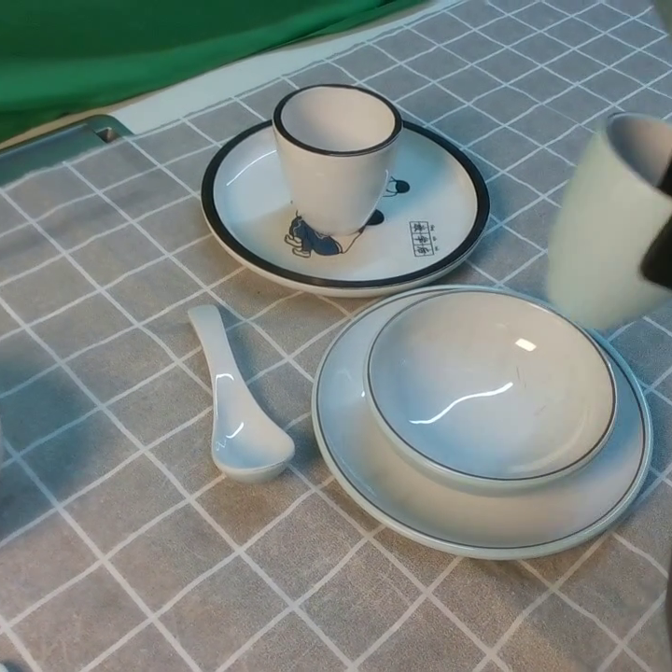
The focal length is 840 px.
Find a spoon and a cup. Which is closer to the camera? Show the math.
Spoon: pixel (249, 441), depth ≈ 43.7 cm
Cup: pixel (336, 124), depth ≈ 52.6 cm
Comparison: 43.7 < 52.6
Answer: spoon
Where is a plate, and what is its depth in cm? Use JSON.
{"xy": [415, 241], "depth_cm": 55.8}
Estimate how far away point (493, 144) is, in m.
0.651
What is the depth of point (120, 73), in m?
0.627
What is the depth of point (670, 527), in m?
0.434
